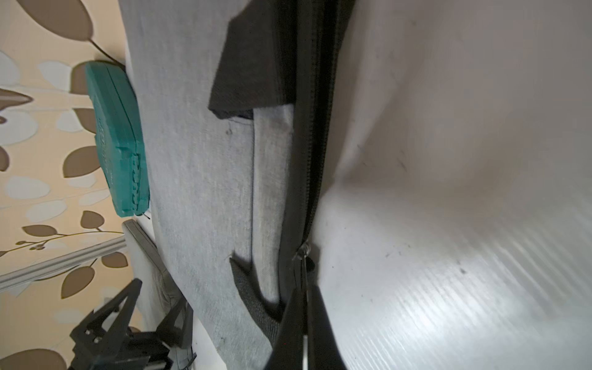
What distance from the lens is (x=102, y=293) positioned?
2.456 ft

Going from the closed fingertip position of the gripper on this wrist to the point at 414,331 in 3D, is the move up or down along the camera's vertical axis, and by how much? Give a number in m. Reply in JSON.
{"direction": "down", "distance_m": 0.028}

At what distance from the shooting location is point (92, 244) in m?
0.72

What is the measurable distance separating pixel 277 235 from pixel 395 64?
10.9cm

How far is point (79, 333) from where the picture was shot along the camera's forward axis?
0.920 ft

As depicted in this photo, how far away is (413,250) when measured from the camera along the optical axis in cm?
10.9

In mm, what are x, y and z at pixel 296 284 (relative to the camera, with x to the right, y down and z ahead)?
(0, 63, 138)

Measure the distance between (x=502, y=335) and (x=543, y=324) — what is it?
0.02 metres

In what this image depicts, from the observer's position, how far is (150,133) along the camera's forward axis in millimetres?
286

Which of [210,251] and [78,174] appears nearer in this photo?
[210,251]

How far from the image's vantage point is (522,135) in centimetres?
7.5

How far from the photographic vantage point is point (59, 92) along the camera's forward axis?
1.294ft

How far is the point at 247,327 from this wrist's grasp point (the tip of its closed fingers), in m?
0.14

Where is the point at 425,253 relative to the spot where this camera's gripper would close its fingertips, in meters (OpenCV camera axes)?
(0.065, -0.017, 0.011)

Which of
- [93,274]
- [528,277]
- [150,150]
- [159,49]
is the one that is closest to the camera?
[528,277]

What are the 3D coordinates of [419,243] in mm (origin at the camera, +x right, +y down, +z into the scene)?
(63, 29, 107)

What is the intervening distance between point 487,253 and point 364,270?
0.06 m

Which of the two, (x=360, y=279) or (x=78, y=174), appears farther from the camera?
(x=78, y=174)

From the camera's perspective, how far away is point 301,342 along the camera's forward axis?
0.217ft

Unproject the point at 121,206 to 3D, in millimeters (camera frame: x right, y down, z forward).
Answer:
(-380, 47, 448)

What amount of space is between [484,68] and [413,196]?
0.05 meters

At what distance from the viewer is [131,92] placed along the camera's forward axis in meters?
0.41

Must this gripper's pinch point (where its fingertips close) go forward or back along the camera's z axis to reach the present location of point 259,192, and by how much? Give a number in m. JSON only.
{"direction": "forward", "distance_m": 0.034}

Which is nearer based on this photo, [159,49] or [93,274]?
[159,49]

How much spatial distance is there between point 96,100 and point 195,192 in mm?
368

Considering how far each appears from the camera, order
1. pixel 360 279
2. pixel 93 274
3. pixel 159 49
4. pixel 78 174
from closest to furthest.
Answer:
pixel 360 279 → pixel 159 49 → pixel 78 174 → pixel 93 274

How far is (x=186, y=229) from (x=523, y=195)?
0.935 feet
